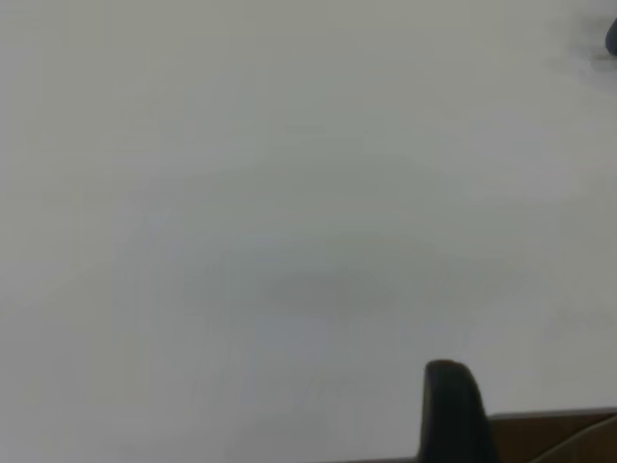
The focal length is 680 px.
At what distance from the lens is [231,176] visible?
0.55m

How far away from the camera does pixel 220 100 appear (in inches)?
22.88

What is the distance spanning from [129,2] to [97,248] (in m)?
0.25

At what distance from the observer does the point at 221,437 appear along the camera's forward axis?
0.46 m

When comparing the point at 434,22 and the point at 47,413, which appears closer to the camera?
the point at 47,413

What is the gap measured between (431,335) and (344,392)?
2.91 inches

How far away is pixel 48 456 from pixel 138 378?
0.07 meters

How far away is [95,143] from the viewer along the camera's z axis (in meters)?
0.57

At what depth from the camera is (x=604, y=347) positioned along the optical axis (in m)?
0.47

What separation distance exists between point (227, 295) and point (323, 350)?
0.08m

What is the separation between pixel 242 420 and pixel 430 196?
0.22m

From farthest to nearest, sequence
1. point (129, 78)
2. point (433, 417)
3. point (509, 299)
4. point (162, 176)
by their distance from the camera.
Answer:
point (129, 78), point (162, 176), point (509, 299), point (433, 417)

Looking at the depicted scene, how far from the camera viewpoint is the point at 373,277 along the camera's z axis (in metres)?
0.50

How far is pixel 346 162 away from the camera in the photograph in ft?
1.80

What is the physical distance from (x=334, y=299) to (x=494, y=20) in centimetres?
30.0

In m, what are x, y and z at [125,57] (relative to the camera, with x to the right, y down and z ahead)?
(-0.158, -0.150, 0.606)

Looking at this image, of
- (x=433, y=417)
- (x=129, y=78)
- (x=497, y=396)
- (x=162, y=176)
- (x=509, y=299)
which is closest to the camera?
(x=433, y=417)

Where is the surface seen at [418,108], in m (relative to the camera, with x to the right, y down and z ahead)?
(0.092, -0.102, 0.569)

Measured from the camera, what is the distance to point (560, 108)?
22.18 inches

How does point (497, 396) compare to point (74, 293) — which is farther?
point (74, 293)

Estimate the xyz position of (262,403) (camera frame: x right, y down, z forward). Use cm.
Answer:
(-3.1, 11.7, 46.4)

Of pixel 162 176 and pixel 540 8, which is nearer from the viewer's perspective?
pixel 162 176

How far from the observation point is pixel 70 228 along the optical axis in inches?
20.94
